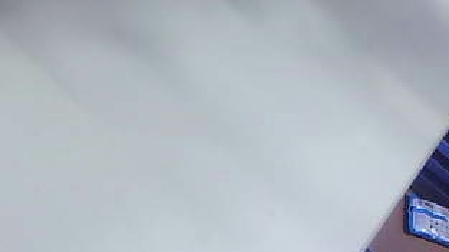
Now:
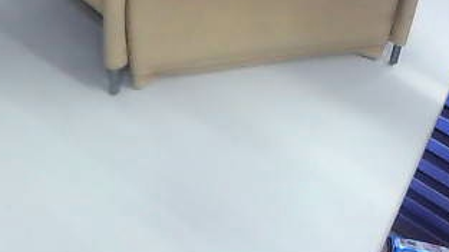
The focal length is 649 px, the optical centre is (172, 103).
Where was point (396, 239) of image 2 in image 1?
[414, 199]
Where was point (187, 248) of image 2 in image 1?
[224, 137]
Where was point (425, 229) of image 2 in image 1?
[443, 194]
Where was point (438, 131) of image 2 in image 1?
out of view
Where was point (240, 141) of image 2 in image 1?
[291, 45]
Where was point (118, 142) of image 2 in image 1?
[168, 26]
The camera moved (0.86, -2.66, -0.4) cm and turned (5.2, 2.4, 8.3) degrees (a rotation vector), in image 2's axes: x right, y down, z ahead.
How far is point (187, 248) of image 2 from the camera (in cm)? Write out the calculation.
Match in image 1: (224, 137)
Lens distortion: small
With the camera's turn undone = (224, 137) rotated by (-5.2, -2.4, -8.3) degrees = (206, 190)
Disparity in y = 190 - 248 = -58 px
Pixels from centre = 190 - 103 = 87 px
Depth = (focal length * move down - pixels from centre * move ahead) / disparity = (649 * (-2.66) - 87 * (-0.4)) / (-58) = (-1726.34 - (-34.8)) / (-58) = -1691.54 / (-58) = 29.2 cm
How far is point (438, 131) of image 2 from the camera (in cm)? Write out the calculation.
Match in image 1: out of view, so can't triangulate
Depth ≈ 107.8 cm
